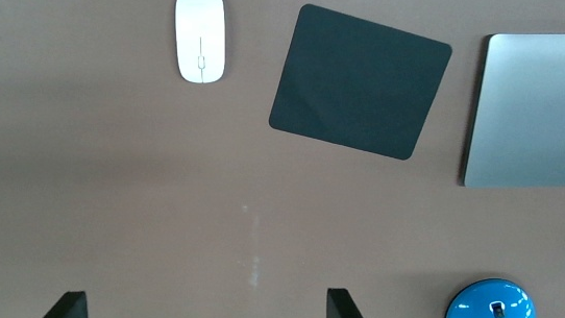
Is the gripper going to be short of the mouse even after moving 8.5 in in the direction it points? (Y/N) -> Y.
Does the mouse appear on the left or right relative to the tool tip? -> Left.
